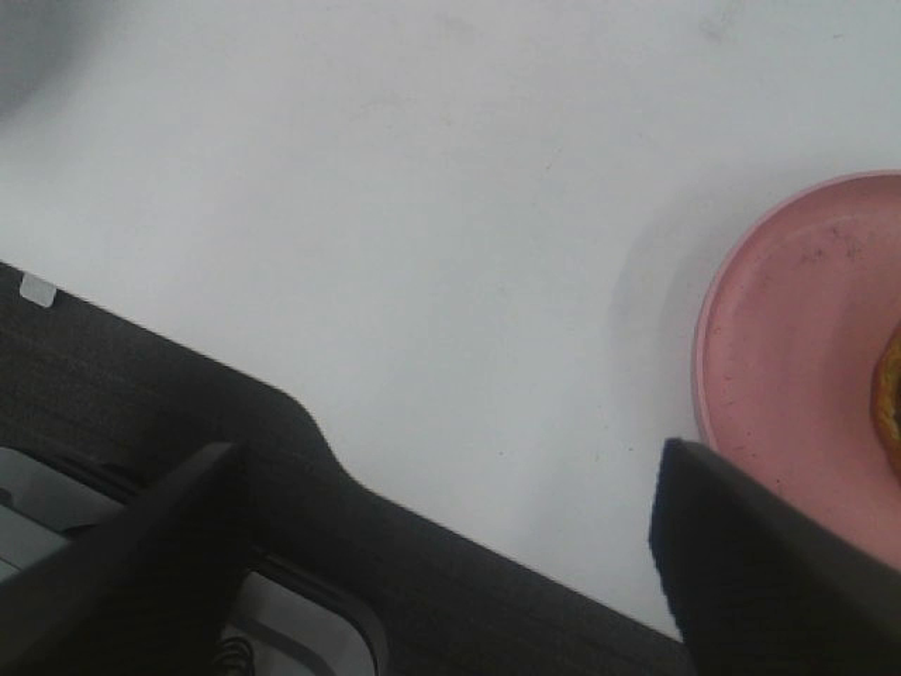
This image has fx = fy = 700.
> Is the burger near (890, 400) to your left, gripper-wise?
Nope
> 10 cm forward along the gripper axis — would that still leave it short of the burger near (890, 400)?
Yep
